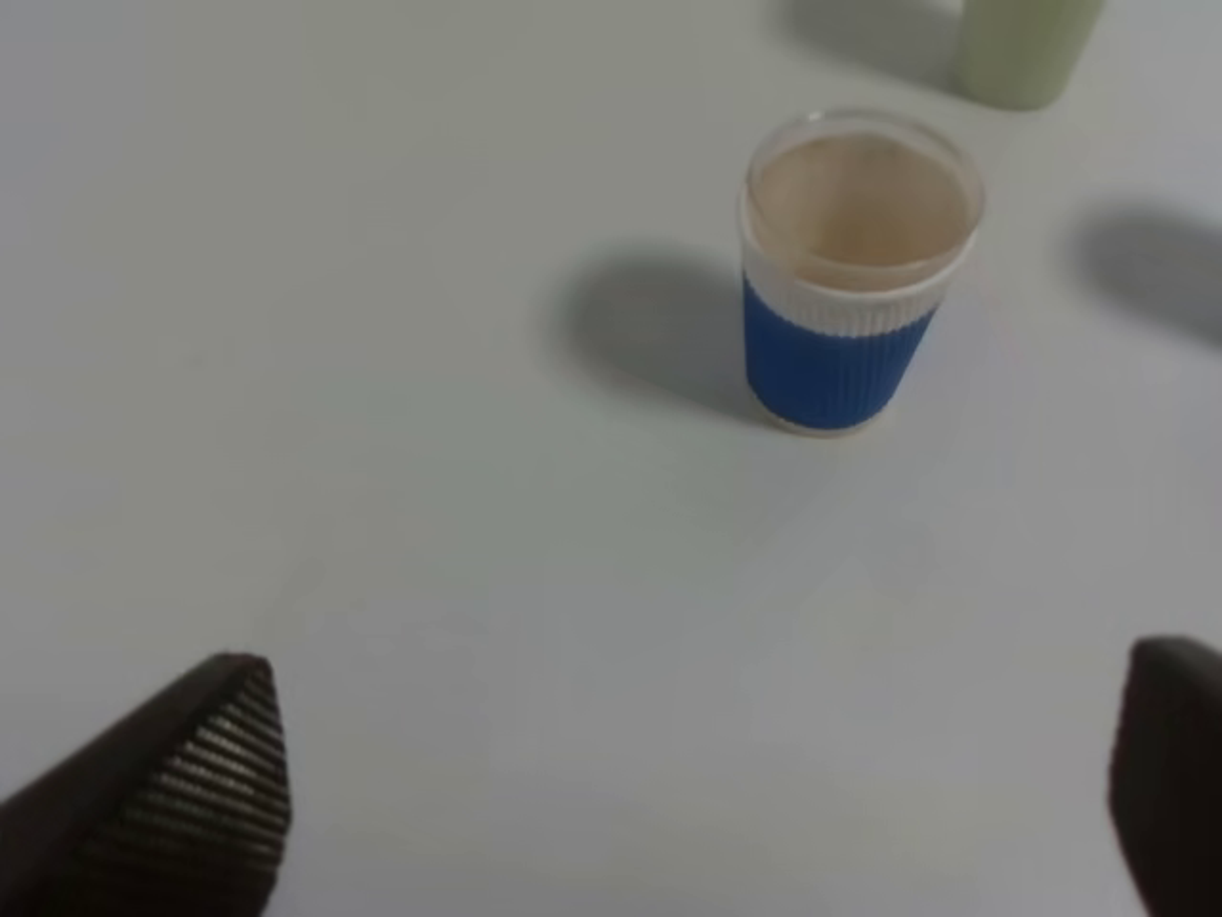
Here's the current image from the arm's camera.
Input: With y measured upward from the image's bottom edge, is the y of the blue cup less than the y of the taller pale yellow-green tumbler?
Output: yes
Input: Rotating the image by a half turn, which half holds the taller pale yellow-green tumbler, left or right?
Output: left
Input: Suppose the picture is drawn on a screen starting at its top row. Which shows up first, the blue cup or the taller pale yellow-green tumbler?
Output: the taller pale yellow-green tumbler
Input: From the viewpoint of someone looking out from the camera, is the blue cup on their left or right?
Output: right
